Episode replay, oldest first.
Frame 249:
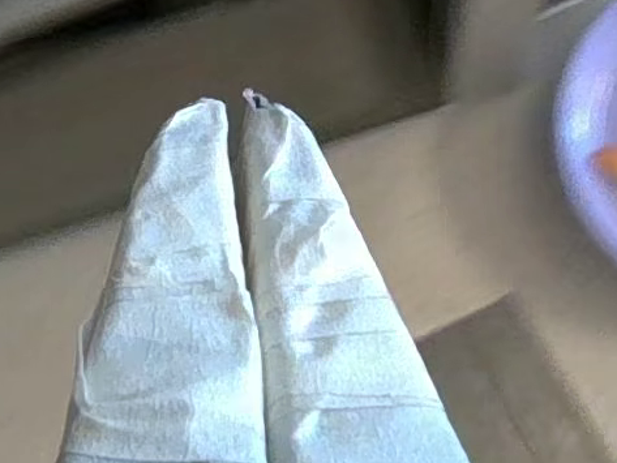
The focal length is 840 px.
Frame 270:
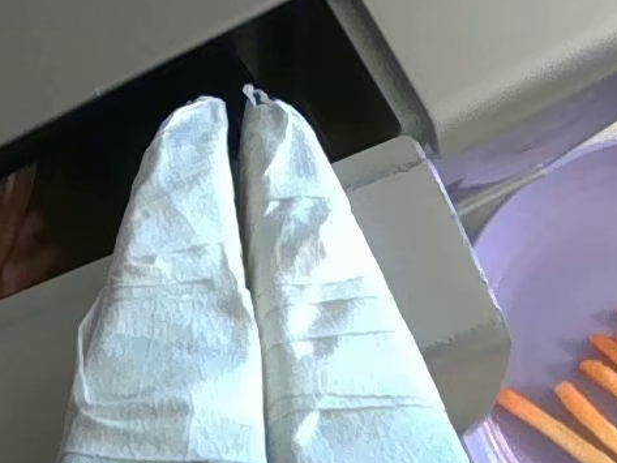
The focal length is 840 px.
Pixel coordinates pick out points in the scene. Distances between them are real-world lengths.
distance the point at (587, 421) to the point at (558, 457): 19 mm
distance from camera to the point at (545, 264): 399 mm
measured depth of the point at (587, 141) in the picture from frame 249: 481 mm
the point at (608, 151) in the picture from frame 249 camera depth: 479 mm
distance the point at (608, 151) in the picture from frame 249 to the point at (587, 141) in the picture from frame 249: 11 mm
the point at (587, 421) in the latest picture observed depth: 393 mm
